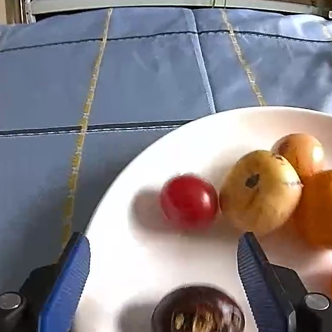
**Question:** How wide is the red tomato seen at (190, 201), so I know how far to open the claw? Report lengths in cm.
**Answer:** I'd say 3.1cm.

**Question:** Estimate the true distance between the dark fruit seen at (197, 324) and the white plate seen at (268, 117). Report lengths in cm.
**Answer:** Roughly 15.2cm.

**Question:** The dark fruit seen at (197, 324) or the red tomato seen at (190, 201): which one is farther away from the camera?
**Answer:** Looks like the red tomato.

